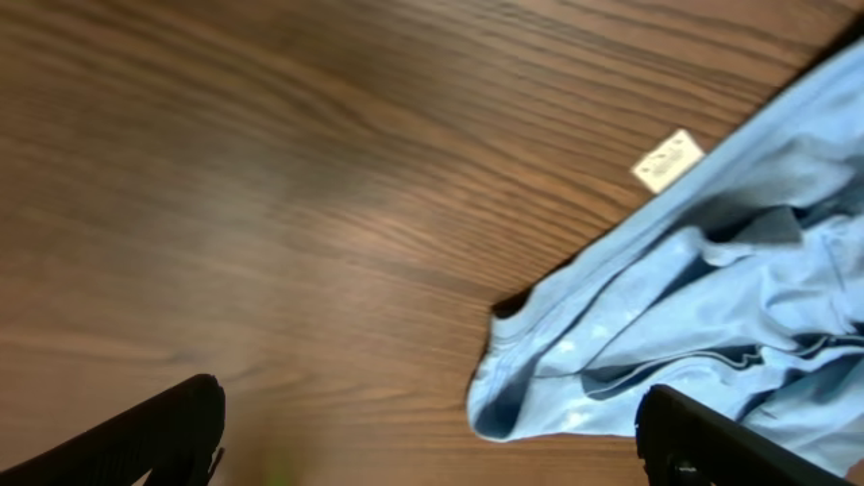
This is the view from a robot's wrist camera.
Operator question: is the fabric at column 706, row 303 on the right of the gripper? -> yes
The fabric at column 706, row 303 — how far ahead of the fingertips along the approach axis? -> The fabric at column 706, row 303: 13.1cm.
